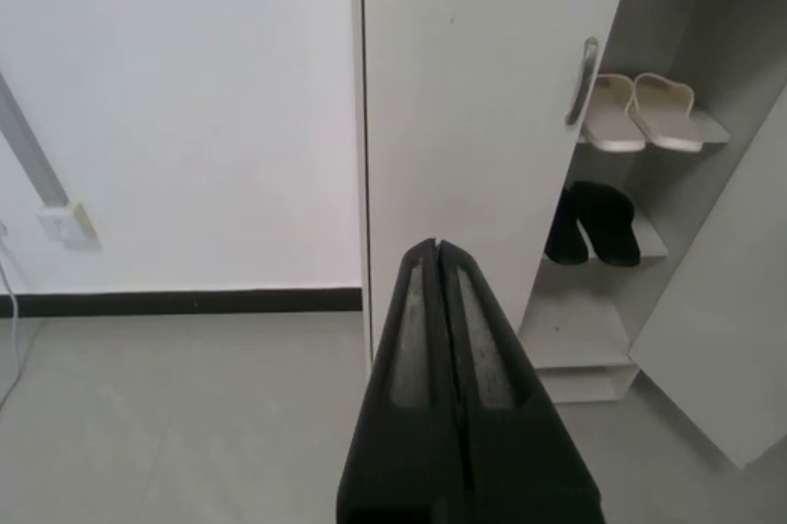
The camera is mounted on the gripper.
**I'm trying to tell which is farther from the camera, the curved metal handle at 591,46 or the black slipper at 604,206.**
The black slipper.

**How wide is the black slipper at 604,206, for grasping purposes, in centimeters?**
9.3 centimeters.

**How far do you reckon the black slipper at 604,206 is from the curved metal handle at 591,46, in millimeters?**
467 millimeters.

